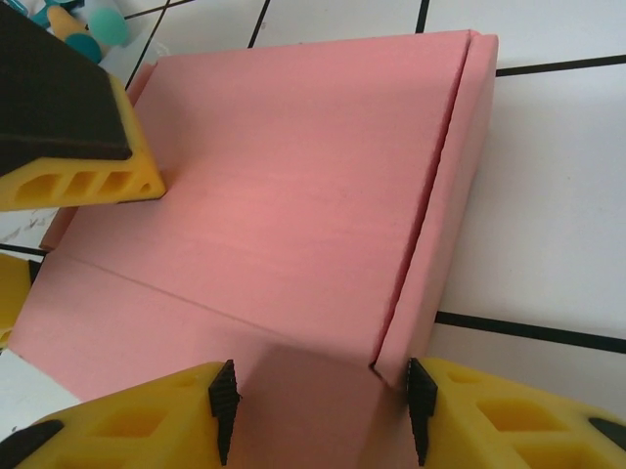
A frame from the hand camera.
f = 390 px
the sheet at [283, 205] depth from viewpoint:
11.7 cm
distance pixel [607, 152] to the sheet at [283, 205]:
10.7 cm
point-to-point distance pixel [128, 174]–pixel [281, 347]:
7.3 cm
pixel [311, 20] camera depth:
21.3 cm
Euclidean distance pixel [223, 112] to pixel [308, 370]:
10.1 cm
farther item, pixel [128, 174] vs pixel [281, 347]:
Pixel [128, 174]
pixel [607, 152] distance from viewpoint:
12.4 cm
